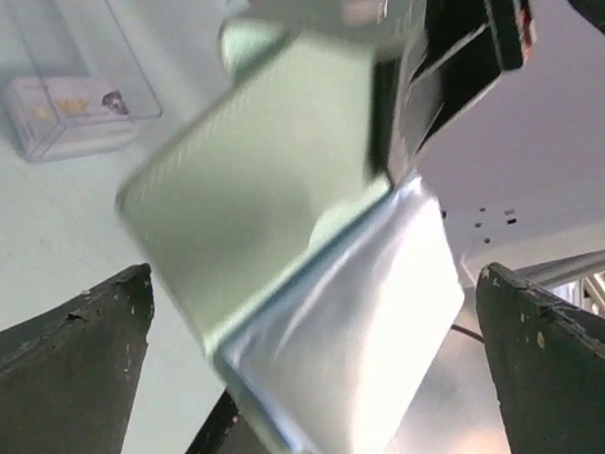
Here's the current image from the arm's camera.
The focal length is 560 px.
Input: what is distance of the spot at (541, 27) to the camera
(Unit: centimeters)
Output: 66.4
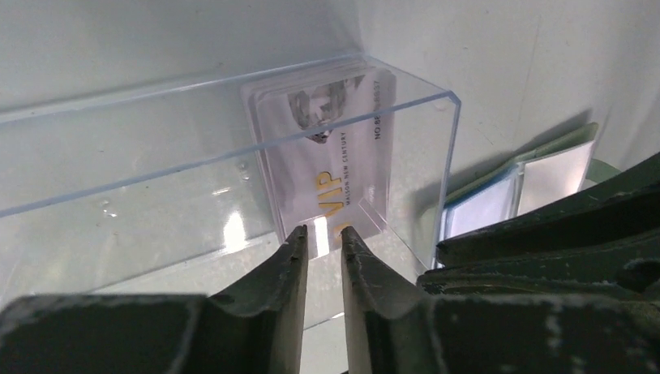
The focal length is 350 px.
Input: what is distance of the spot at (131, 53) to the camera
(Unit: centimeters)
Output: 12.4
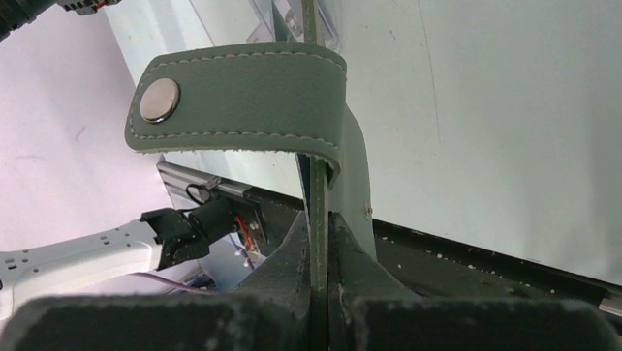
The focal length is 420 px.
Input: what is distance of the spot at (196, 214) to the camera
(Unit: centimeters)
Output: 66.1
